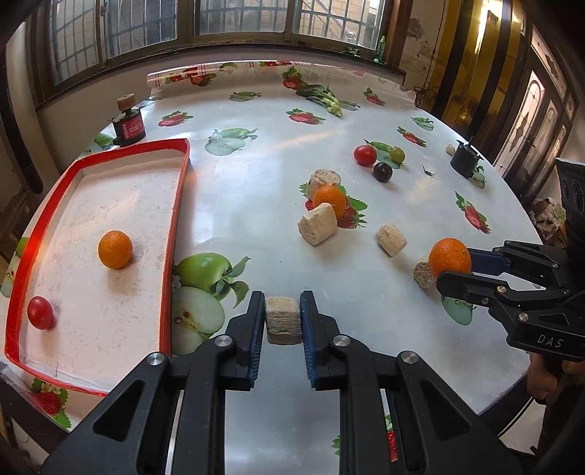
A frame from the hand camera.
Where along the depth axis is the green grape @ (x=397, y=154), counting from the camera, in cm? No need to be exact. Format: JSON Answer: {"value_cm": 32}
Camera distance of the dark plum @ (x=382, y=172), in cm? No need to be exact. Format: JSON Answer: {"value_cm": 28}
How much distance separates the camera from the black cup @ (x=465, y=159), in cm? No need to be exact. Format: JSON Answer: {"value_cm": 34}
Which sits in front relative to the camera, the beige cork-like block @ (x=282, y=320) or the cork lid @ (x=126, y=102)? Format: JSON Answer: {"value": "beige cork-like block"}
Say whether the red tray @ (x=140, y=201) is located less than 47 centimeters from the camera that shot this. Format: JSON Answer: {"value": true}
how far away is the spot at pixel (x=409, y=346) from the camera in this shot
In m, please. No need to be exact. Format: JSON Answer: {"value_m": 0.15}
